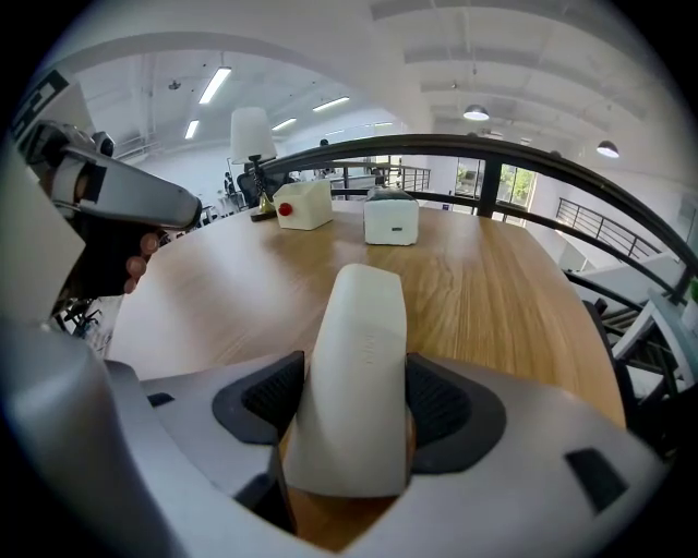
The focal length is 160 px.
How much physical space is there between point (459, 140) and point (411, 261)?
0.549 m

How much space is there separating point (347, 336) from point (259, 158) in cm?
62.2

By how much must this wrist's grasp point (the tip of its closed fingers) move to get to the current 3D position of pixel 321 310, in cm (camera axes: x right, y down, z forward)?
(-2.5, -1.7, 5.7)

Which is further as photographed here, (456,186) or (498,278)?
(456,186)

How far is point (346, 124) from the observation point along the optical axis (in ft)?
12.757

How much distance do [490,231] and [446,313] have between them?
336 mm

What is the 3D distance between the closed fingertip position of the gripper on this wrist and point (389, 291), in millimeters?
54

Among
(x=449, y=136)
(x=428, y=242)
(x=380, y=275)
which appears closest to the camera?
(x=380, y=275)

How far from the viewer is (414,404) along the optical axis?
6.8cm

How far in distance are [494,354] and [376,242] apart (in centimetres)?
22.2

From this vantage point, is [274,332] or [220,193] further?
[220,193]

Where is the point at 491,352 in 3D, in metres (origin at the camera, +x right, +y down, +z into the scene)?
(0.117, 0.065, 0.107)

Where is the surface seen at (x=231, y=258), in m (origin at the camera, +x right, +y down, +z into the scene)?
(-0.240, -0.032, 0.284)

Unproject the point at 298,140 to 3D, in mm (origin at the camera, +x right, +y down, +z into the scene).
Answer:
(-1794, -4475, 4402)

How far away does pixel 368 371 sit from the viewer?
79 mm

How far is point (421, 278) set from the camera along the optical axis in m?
0.196

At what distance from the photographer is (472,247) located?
0.844 feet

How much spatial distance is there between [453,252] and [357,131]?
5617 millimetres

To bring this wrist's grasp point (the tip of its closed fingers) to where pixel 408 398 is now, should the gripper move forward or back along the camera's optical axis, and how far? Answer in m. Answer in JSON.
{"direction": "back", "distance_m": 0.032}

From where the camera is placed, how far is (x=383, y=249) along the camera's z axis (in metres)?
0.265

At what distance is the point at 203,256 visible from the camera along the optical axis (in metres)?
0.316

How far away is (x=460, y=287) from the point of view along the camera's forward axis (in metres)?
0.177

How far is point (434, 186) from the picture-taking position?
4899mm

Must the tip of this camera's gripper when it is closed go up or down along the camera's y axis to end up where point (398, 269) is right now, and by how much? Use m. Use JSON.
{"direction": "up", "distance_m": 0.060}

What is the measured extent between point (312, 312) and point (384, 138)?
71.3cm

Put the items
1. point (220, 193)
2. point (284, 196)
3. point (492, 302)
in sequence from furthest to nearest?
point (220, 193), point (284, 196), point (492, 302)

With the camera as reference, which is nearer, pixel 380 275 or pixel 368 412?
pixel 368 412
